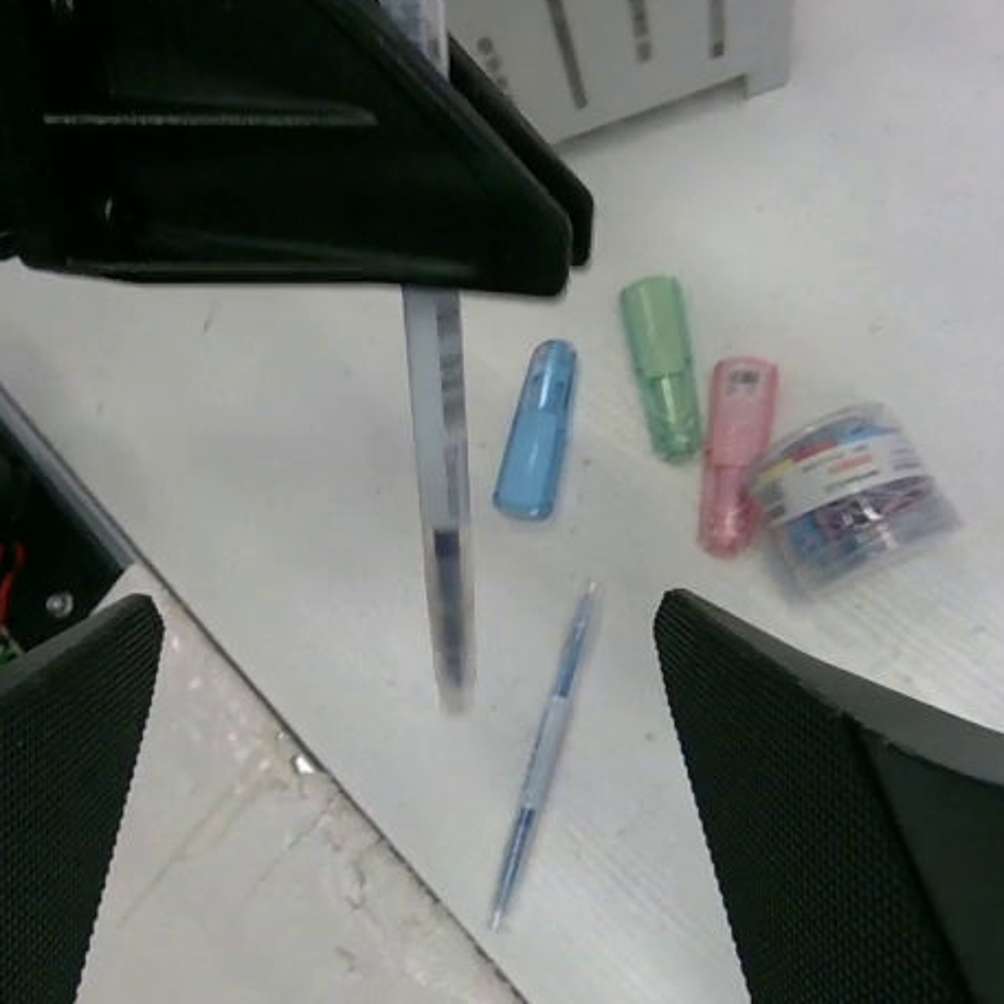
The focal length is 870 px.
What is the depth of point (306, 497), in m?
0.439
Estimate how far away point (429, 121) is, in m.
0.125
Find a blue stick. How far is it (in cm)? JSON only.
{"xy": [534, 429], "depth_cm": 39.2}
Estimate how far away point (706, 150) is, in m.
0.409
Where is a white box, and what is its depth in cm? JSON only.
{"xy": [640, 27], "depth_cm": 35.6}
